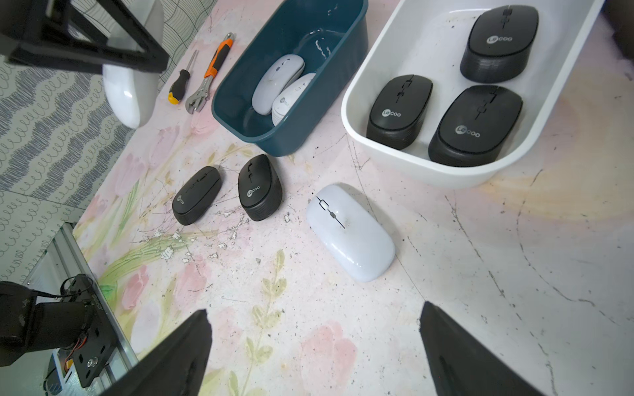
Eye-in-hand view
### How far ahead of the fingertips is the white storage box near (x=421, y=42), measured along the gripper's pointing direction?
0.289 m

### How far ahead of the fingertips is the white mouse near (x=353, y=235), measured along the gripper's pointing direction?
0.123 m

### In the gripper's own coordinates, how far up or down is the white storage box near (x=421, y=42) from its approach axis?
up: 0.125 m

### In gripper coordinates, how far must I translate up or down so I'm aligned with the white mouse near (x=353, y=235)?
down: 0.049 m

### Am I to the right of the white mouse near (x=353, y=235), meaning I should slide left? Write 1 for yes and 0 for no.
0

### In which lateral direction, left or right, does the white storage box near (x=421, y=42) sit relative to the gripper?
right

